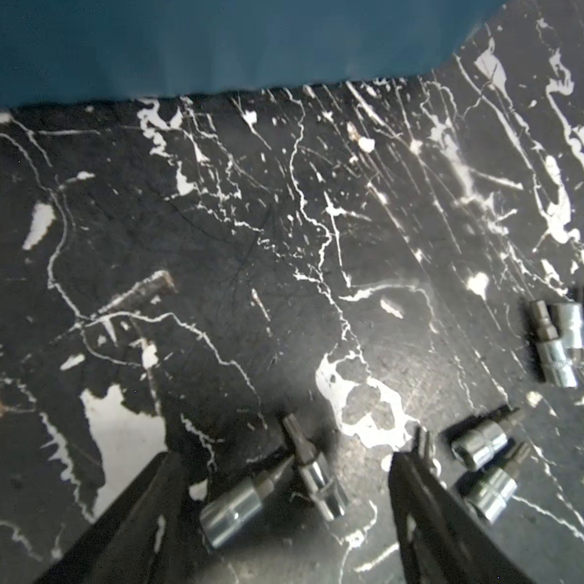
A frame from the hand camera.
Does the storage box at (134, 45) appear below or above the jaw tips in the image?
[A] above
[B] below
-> [A]
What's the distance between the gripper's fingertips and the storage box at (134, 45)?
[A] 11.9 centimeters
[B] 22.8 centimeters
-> [A]
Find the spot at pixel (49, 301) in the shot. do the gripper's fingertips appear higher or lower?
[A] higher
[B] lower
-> [B]
